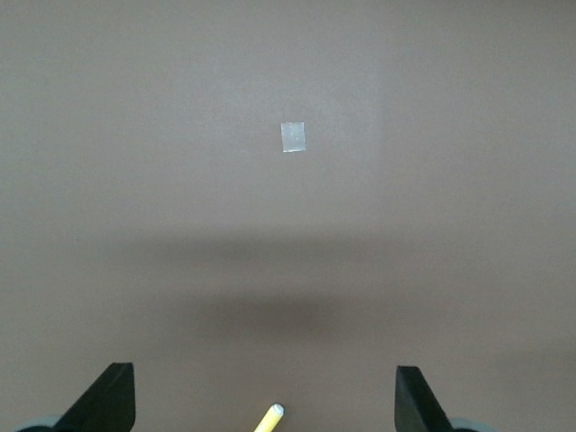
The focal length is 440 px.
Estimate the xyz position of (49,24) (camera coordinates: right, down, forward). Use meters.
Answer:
(-0.240, -0.193, 0.442)

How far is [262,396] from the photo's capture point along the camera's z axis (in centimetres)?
49.5

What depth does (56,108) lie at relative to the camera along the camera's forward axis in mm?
453

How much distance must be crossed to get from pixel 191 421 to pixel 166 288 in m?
0.154

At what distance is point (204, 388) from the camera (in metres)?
0.492

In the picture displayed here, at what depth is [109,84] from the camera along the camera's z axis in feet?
1.478

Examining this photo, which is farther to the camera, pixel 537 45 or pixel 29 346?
pixel 29 346

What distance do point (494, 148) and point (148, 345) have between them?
43.0cm

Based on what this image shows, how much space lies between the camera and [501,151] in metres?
0.466

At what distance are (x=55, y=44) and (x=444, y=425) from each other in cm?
48.7

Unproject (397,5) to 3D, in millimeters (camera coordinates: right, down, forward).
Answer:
(112, -216, 446)

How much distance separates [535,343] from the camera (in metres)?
0.494

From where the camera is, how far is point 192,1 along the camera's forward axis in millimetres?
442

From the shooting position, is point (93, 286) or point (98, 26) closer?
point (98, 26)

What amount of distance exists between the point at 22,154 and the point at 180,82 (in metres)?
0.180

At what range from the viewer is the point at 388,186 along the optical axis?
469 mm

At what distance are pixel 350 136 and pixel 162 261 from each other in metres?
0.238

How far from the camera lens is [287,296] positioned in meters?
0.482

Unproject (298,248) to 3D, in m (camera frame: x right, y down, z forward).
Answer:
(0.012, 0.035, 0.475)

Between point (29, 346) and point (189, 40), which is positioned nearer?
point (189, 40)

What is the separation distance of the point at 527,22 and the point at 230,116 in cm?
32.4
